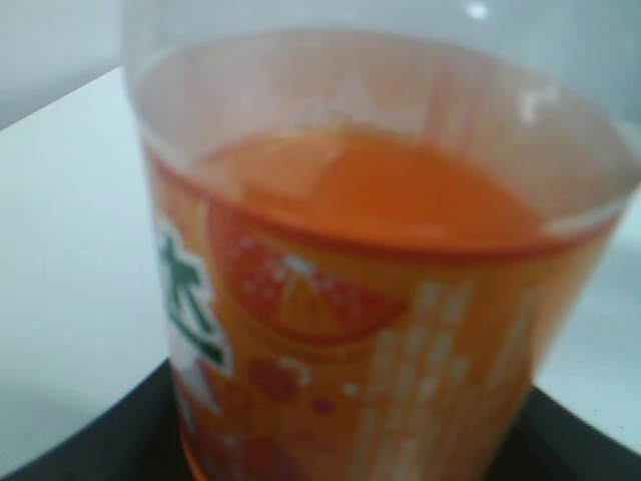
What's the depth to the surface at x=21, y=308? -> Approximately 0.264 m.
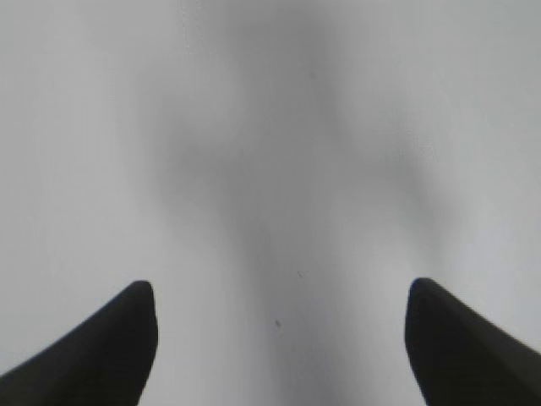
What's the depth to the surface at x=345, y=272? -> Approximately 0.238 m.
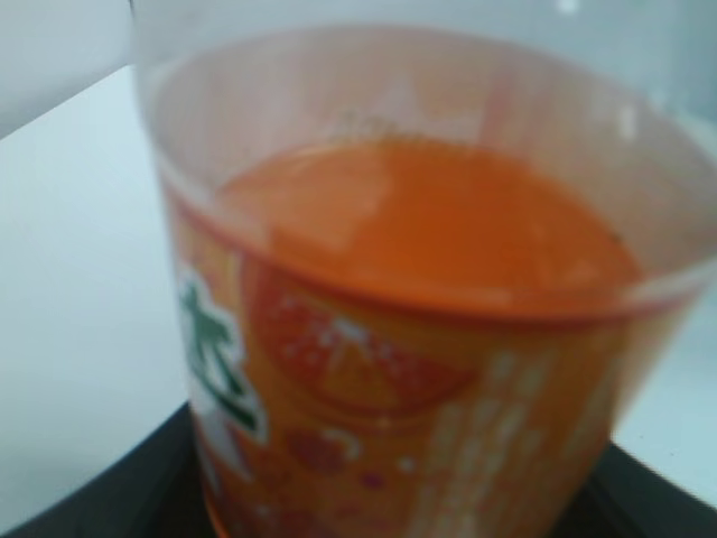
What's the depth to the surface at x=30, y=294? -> Approximately 0.294 m.
